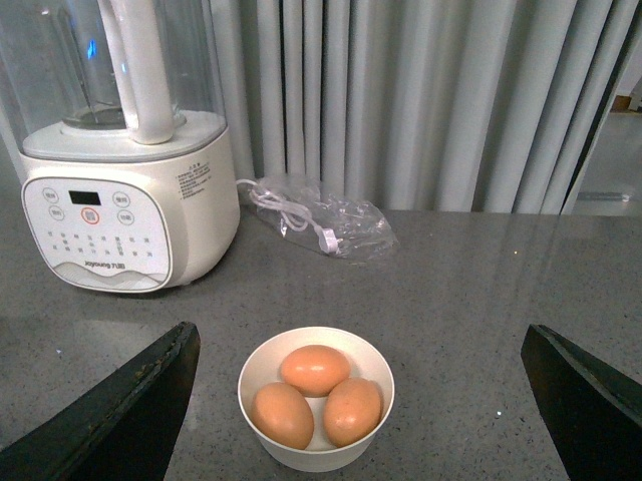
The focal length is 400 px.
### I'd like to know the distance between the surface at (227, 356) and the surface at (556, 107). Tell me briefly.
The distance is about 22.3 inches.

### the depth at the surface at (612, 403)? Tell me briefly.
2.9 inches, roughly.

### The surface at (227, 356) and the surface at (442, 77): which is further from the camera? Tell me briefly.
It's the surface at (442, 77).

### Please report the distance between the lens and the surface at (59, 420). Tell me briefly.
About 2.6 inches.

### Estimate the camera's range to the surface at (236, 78). Tell me briefly.
Roughly 22.5 inches from the viewpoint.

### how far away is the surface at (612, 403) from the surface at (59, 420)
Tell me briefly.
Around 3.8 inches, point to point.

### Work out how far the surface at (442, 77) is from the surface at (171, 452). Tell me briefly.
Approximately 24.5 inches.

